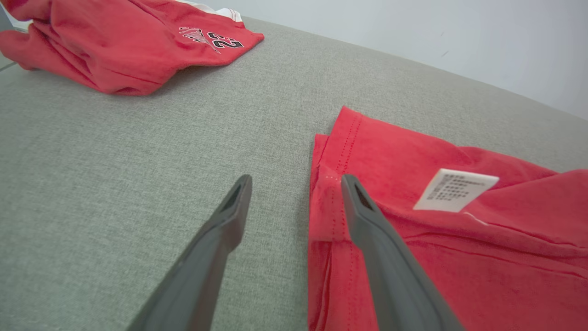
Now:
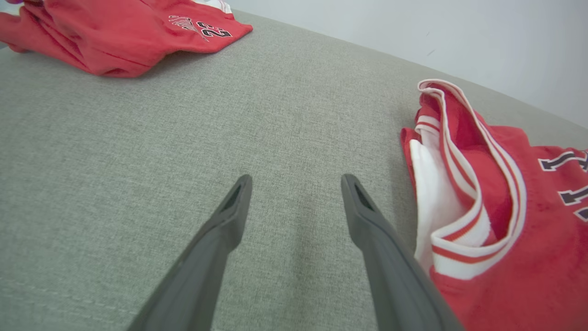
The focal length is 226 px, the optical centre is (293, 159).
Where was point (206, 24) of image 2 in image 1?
[216, 34]
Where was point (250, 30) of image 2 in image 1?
[261, 39]
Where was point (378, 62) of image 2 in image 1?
[394, 68]
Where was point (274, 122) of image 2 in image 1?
[292, 140]
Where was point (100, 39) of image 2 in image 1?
[110, 58]
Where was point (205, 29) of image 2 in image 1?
[216, 40]
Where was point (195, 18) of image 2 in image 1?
[206, 29]
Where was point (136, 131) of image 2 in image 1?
[149, 154]
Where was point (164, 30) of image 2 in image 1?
[175, 44]
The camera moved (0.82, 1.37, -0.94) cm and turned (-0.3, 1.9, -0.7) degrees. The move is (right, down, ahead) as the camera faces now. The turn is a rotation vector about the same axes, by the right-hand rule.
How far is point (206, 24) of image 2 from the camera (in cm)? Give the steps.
In image 1: (216, 34)
Lens distortion: small
Corrected for the turn = (216, 34) rotated by (0.3, -1.9, 0.7) degrees = (209, 30)
Parallax in y = 30 − 24 = 6 px, too small to triangulate
Estimated depth ≈ 25.2 cm
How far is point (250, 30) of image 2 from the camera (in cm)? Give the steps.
In image 1: (261, 39)
Lens distortion: small
Corrected for the turn = (261, 39) rotated by (0.3, -1.9, 0.7) degrees = (255, 36)
Parallax in y = 36 − 30 = 6 px, too small to triangulate
Estimated depth ≈ 27.9 cm
